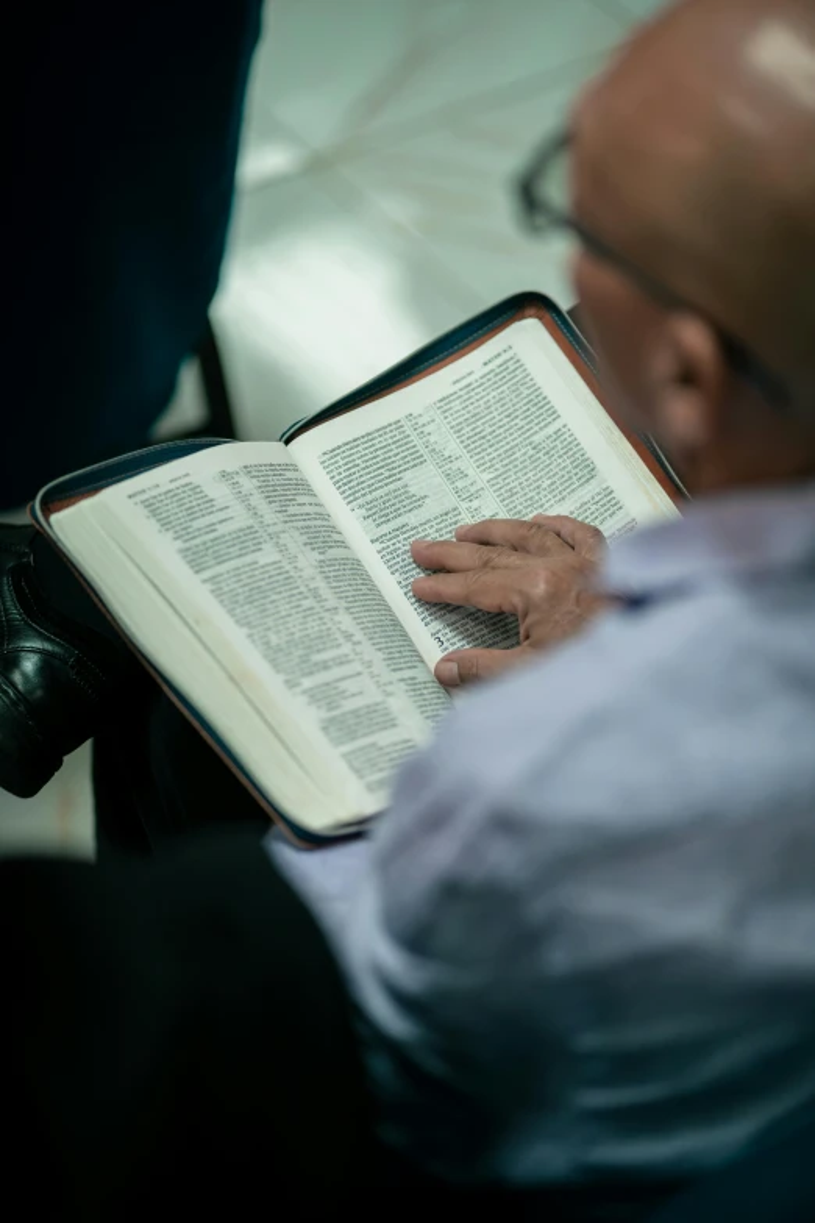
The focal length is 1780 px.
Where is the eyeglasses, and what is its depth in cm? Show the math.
Pixel: (556, 214)
Edge pixels: (528, 167), (787, 402)
Size in pixels = √((787 − 528)² + (402 − 167)²) = 350 px
Actual size ≈ 13.9 cm
Depth = focal length × actual size ÷ size in pixels = 1780 × 13.9 ÷ 350 = 70.7 cm
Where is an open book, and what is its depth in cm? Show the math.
Pixel: (339, 553)
Edge pixels: (161, 675), (587, 385)
Size in pixels = √((587 − 161)² + (675 − 385)²) = 515 px
Actual size ≈ 25.4 cm
Depth = focal length × actual size ÷ size in pixels = 1780 × 25.4 ÷ 515 = 87.8 cm
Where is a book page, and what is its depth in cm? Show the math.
Pixel: (475, 469)
Edge pixels: (338, 519), (609, 419)
Size in pixels = √((609 − 338)² + (519 − 419)²) = 289 px
Actual size ≈ 15.5 cm
Depth = focal length × actual size ÷ size in pixels = 1780 × 15.5 ÷ 289 = 95.5 cm
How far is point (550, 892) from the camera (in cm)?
61.2
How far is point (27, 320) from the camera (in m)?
0.773
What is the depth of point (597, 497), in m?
0.944
